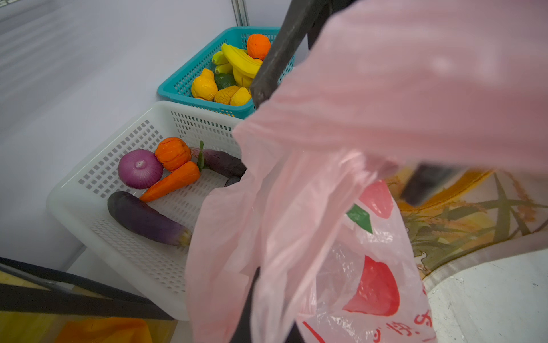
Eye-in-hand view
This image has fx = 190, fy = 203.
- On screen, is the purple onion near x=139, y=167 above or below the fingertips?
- In the photo, the purple onion near x=139, y=167 is above the fingertips.
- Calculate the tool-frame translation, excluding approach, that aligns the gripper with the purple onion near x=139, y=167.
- Go 9.5 inches left and 2.9 inches down.
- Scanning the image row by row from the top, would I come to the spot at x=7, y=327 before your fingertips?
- No.
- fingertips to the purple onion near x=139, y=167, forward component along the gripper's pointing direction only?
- I'd say 10.6 inches.
